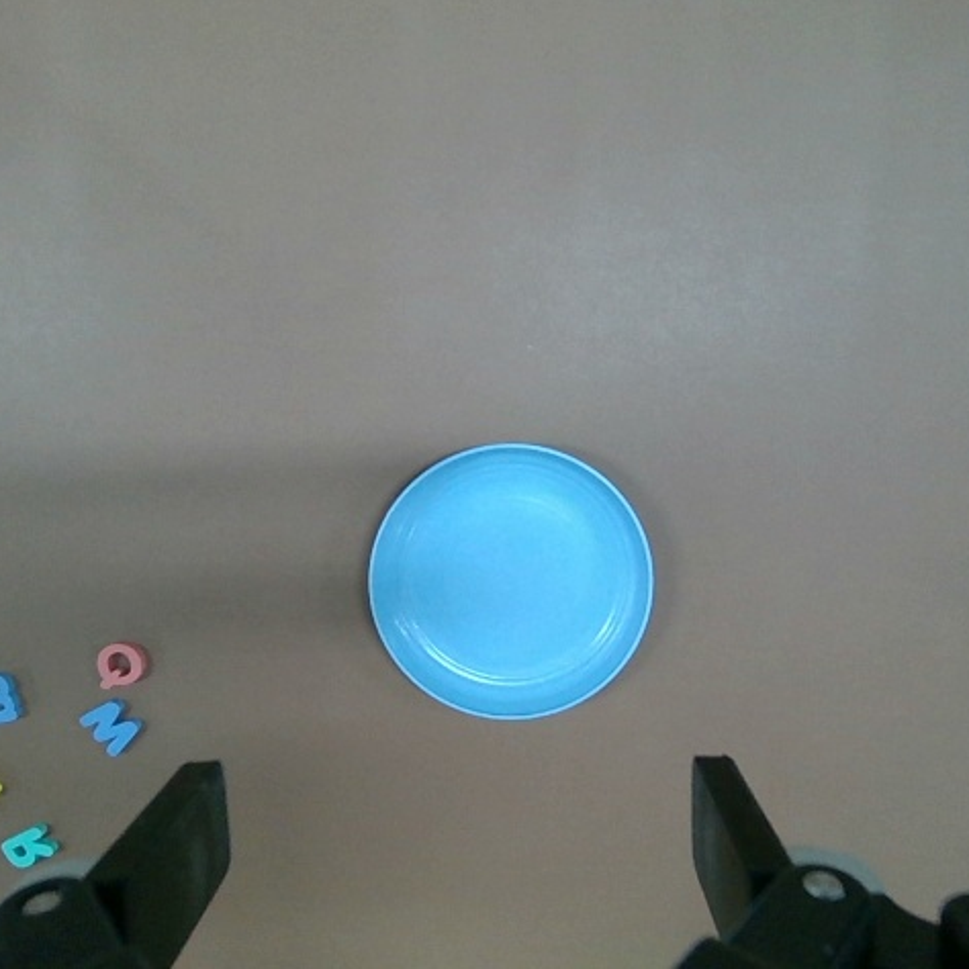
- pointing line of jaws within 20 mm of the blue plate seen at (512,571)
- Nope.
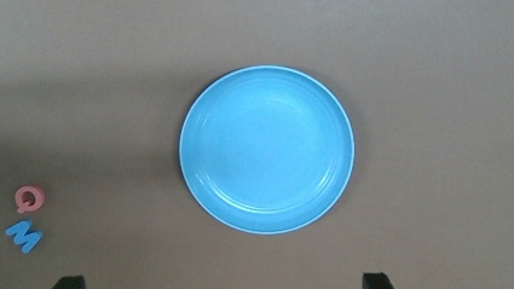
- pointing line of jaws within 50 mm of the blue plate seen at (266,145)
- Yep.
